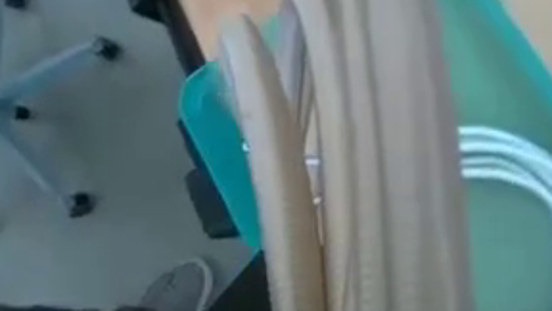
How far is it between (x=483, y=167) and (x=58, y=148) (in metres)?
1.413

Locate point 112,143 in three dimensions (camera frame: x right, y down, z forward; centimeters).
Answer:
(-41.0, -3.1, 152.0)

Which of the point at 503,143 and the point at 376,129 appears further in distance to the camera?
the point at 503,143

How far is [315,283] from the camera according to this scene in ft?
0.216

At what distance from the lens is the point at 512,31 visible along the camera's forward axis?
1.213 feet

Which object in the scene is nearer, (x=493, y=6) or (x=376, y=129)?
(x=376, y=129)

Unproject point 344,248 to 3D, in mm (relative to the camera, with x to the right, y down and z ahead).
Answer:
(7, 9, 63)

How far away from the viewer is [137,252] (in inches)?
57.62

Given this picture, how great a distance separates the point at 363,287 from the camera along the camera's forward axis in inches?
2.36

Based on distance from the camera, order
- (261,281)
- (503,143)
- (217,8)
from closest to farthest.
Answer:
(261,281) < (503,143) < (217,8)

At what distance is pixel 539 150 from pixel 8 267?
1.578 metres

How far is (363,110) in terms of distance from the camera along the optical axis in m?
0.067

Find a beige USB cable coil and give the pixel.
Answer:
(361, 104)

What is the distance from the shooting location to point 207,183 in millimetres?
381

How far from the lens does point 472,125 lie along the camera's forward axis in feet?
1.230

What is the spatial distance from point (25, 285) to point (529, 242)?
1510mm

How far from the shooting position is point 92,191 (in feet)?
5.027

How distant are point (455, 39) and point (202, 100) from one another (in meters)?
0.159
